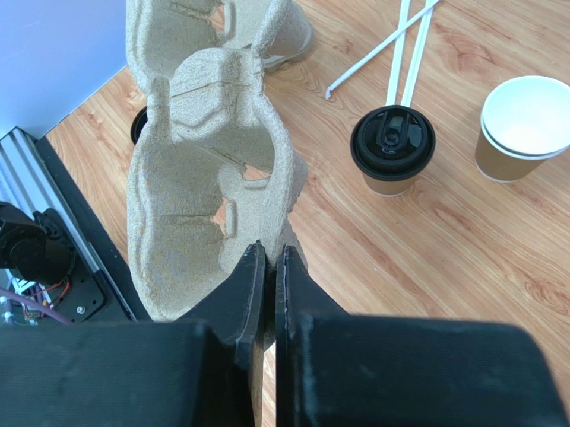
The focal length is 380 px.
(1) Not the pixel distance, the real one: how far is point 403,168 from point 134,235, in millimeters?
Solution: Estimated: 304 mm.
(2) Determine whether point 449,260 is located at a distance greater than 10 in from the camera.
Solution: yes
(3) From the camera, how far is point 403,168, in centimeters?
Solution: It's 40.4 cm away.
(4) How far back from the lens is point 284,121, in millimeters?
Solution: It's 569 mm away.
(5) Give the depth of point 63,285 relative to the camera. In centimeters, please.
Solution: 53.9 cm, roughly.
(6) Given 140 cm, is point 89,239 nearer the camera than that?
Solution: yes
